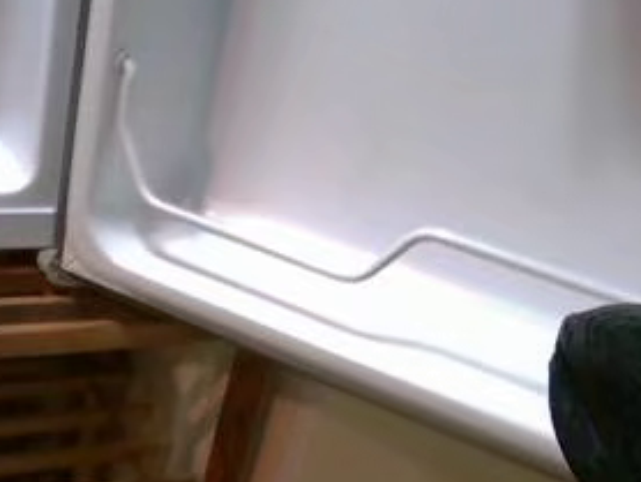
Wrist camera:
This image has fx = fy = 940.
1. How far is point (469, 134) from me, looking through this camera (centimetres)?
About 33.9 centimetres.
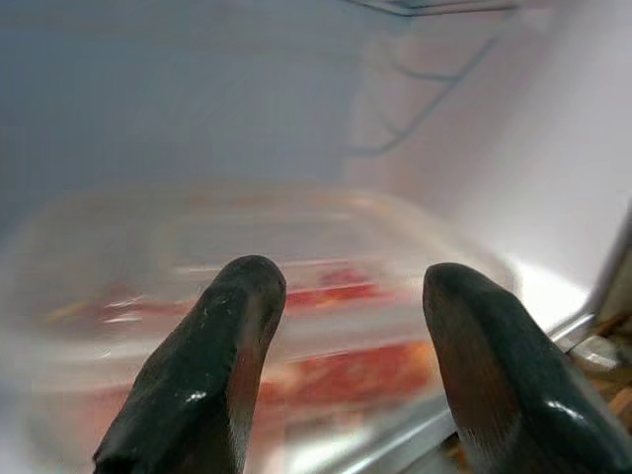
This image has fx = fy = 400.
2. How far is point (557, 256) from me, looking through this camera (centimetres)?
About 27.1 centimetres.
